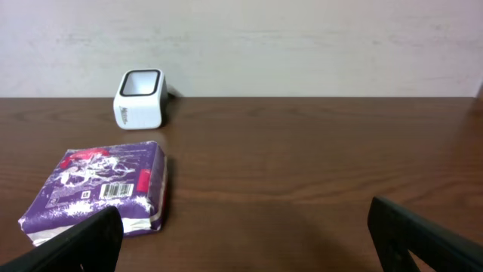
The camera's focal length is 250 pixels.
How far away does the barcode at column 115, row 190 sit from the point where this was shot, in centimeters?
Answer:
25.7 centimeters
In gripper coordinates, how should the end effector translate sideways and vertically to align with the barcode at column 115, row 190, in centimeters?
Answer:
left 13.2 centimeters, down 8.8 centimeters
